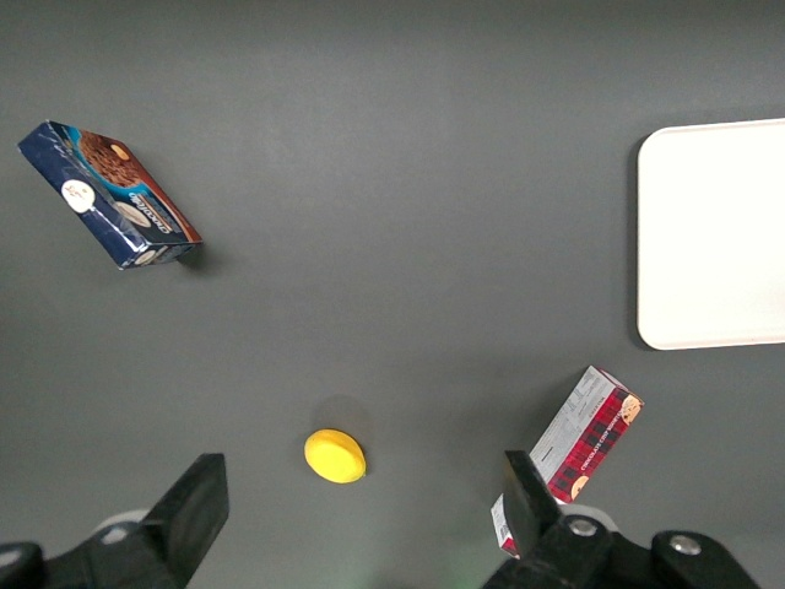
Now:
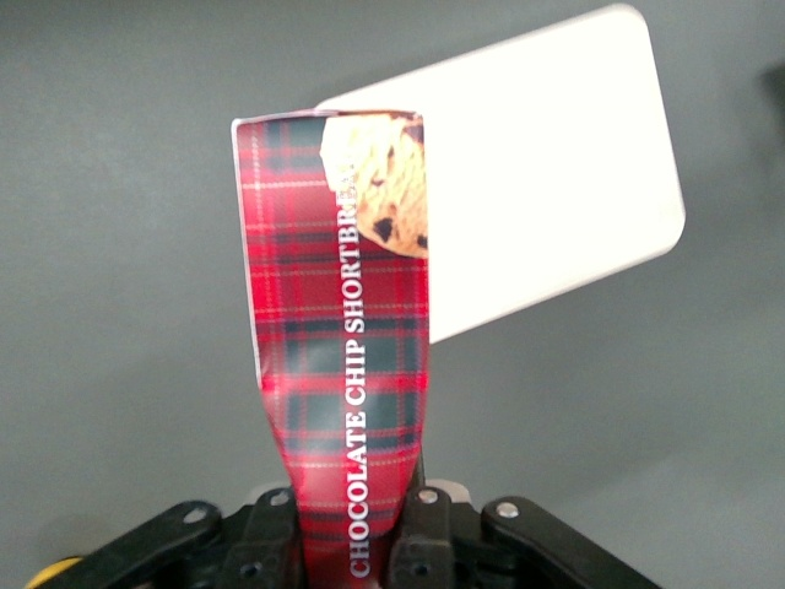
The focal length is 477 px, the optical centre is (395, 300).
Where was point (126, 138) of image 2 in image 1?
[506, 122]
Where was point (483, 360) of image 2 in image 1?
[709, 388]
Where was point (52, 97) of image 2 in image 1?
[467, 79]
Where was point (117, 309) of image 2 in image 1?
[444, 249]
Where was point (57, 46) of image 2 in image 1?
[487, 44]
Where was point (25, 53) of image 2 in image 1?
[463, 44]
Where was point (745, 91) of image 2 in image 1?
out of view
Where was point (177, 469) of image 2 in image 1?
[433, 389]
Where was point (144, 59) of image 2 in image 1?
[542, 68]
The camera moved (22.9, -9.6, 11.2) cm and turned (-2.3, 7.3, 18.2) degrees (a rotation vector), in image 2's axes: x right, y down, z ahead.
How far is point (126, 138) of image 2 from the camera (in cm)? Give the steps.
In image 1: (506, 122)
Lens distortion: small
Without the rotation = (506, 122) rotated by (2.3, -7.3, -18.2) degrees = (382, 86)
Parallax in x = 382 - 126 = 256 px
Pixels from centre = 382 - 395 = -13 px
Depth = (focal length · move right - pixels from centre · move ahead) / parallax = (477 · 22.9 - (-13) · 11.2) / 256 = (10923.3 - (-145.6)) / 256 = 11068.9 / 256 = 43.2 cm
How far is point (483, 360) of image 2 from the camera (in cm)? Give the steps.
In image 1: (709, 388)
Lens distortion: small
Without the rotation = (709, 388) rotated by (2.3, -7.3, -18.2) degrees = (636, 278)
Parallax in x = 636 - 483 = 153 px
Pixels from centre = 636 - 395 = 241 px
Depth = (focal length · move right - pixels from centre · move ahead) / parallax = (477 · 22.9 - 241 · 11.2) / 153 = (10923.3 - 2699.2) / 153 = 8224.1 / 153 = 53.8 cm
